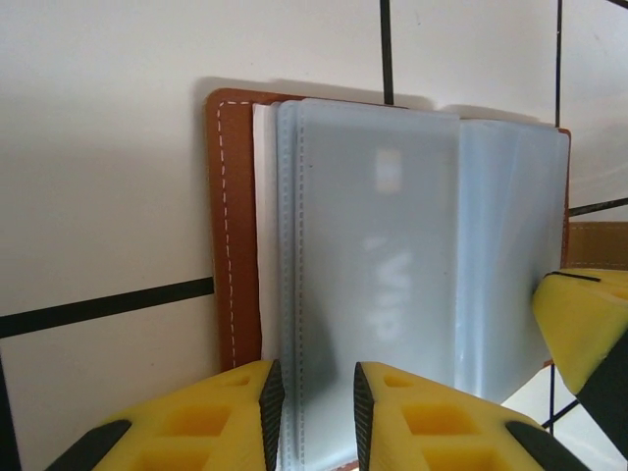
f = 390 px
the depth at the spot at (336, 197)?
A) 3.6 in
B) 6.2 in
A) 3.6 in
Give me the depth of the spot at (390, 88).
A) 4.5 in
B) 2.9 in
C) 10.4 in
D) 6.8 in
A) 4.5 in
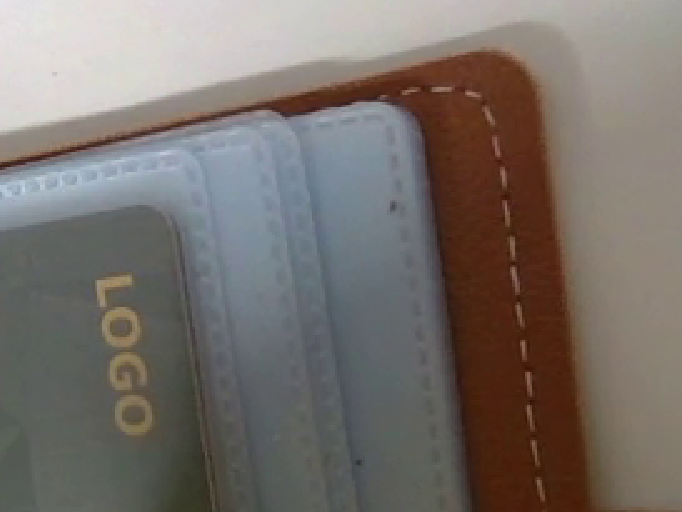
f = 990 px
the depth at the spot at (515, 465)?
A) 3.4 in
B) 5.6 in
A) 3.4 in
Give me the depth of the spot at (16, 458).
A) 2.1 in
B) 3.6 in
B) 3.6 in
